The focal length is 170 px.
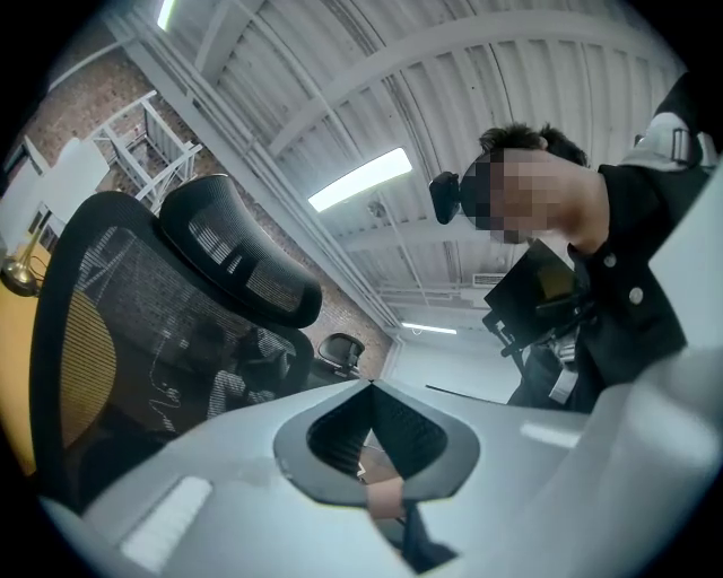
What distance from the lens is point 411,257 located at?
263.0 cm

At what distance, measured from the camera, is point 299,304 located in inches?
14.57

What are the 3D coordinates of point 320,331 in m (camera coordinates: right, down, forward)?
(-0.807, 0.713, 2.937)

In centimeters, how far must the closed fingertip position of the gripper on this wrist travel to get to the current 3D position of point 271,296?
29.5

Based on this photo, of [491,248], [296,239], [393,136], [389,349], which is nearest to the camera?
[393,136]

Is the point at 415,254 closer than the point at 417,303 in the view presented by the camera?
Yes

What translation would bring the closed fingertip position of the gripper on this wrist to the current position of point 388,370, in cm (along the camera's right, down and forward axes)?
(56.9, 199.8, 403.0)

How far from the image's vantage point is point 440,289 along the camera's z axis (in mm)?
2630

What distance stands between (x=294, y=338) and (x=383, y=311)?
137.35 inches

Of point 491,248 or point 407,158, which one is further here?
point 491,248

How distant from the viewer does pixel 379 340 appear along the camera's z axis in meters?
4.434

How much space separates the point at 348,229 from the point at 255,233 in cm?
256.8

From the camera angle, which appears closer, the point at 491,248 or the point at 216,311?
the point at 216,311

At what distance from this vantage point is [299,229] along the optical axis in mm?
2459

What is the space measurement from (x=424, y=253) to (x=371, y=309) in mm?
1955

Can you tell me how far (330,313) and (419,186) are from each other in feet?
8.106

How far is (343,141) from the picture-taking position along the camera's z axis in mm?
1481

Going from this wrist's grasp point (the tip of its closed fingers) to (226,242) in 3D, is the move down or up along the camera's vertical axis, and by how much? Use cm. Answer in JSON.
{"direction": "up", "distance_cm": 13.5}

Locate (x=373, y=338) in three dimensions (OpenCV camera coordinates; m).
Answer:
(0.196, 1.185, 4.223)

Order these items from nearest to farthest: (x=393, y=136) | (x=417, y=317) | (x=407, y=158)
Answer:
1. (x=407, y=158)
2. (x=393, y=136)
3. (x=417, y=317)

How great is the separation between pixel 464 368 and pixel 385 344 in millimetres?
2172

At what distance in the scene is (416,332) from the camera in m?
3.934

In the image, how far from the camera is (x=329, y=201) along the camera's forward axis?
5.321ft

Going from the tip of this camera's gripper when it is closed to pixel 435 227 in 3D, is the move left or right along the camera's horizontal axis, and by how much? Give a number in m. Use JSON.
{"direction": "right", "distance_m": 0.816}

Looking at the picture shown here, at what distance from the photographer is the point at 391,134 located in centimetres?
129.3

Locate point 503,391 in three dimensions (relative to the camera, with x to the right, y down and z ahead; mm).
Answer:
(2749, 1999, 2567)

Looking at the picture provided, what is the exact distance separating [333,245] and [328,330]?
61.07 inches
